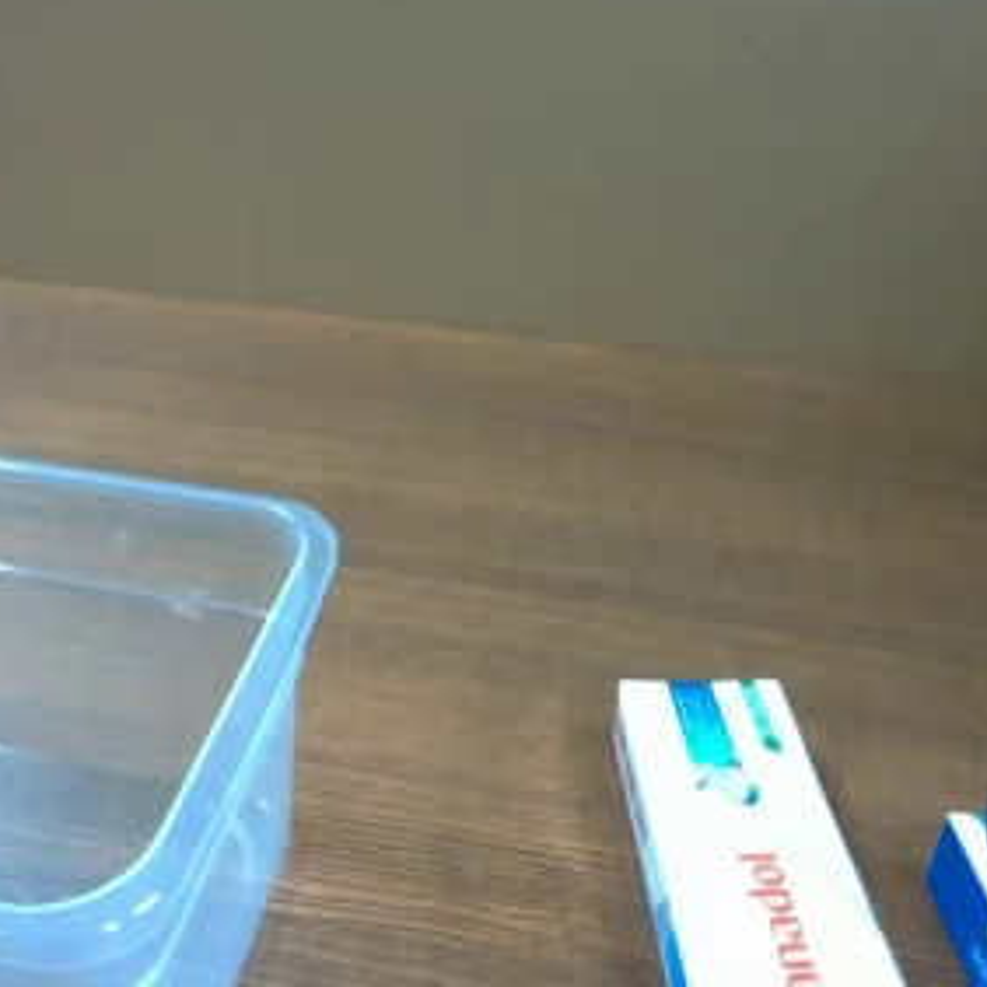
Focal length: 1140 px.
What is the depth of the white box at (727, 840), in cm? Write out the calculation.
Real size ≈ 5.3 cm
Edge pixels: (642, 860), (830, 818)
Apparent size = sqrt((830 - 642)^2 + (860 - 818)^2) = 193 px
Distance from the camera = focal length * real size / apparent size = 1140 * 5.3 / 193 = 31.3 cm
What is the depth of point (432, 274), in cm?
63.3
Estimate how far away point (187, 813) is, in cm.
20.2
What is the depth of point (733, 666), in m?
0.399
